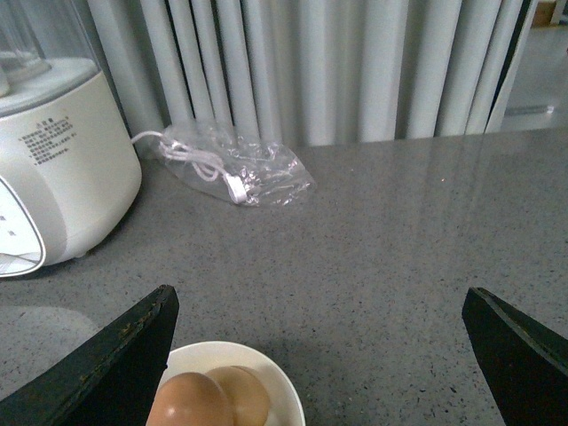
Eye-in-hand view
- Give the horizontal offset in the image from the fingertips to the white bowl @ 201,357. In cm, please. Round it. Format: JSON Use signs: + is right.
- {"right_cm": -6}
- Operator question: is the egg @ 190,399 to the gripper's left in this view? Format: JSON
- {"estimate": true}
- Does the TCP fall short of the egg @ 190,399 after 5 cm along its heading? Format: JSON
- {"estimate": false}
- What's the approach-axis offset to the white bowl from the fingertips, in cm? Round it. Format: JSON
- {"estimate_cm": 8}
